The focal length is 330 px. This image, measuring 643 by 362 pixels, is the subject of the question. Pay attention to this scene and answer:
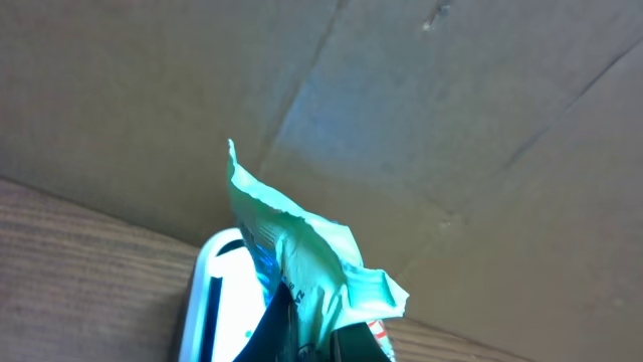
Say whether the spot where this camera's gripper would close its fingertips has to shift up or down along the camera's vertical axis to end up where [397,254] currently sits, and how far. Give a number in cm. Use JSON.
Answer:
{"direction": "down", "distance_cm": 2.6}

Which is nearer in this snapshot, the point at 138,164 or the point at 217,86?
the point at 217,86

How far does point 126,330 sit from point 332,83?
0.194 m

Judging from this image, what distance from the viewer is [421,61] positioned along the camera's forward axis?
0.177 metres

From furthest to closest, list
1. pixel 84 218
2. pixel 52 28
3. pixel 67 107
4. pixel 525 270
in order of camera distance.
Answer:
1. pixel 525 270
2. pixel 84 218
3. pixel 67 107
4. pixel 52 28

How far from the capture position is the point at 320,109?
7.75 inches

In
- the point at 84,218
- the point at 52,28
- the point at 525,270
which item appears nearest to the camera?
the point at 52,28

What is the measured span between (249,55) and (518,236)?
0.758ft

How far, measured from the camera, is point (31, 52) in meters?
0.189

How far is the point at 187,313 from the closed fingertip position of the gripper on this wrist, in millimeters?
85

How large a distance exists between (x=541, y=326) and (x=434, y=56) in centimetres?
29.1

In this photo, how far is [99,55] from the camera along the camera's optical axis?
0.614 feet

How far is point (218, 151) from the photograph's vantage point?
219mm

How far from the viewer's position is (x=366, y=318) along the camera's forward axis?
0.070 metres

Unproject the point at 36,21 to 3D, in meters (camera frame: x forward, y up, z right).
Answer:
(0.179, 0.087, -0.156)

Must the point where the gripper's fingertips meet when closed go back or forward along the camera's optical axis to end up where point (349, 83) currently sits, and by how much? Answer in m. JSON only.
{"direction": "forward", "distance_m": 0.092}

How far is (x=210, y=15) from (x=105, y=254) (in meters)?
0.174

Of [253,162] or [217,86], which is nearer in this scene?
[217,86]

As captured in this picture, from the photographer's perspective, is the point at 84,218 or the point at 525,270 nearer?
the point at 84,218

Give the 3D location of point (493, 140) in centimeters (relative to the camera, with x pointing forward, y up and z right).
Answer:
(20.1, 2.4, 10.9)

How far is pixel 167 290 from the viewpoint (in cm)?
22.6

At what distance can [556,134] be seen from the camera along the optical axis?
7.71 inches

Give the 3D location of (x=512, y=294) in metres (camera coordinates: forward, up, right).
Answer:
(0.285, -0.101, 0.172)

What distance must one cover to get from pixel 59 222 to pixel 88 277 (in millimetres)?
49

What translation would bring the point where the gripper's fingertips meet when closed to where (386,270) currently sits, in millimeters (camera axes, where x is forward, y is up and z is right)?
(182, -43, 58)

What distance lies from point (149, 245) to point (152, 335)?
0.221 ft

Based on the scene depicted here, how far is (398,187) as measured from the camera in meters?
0.226
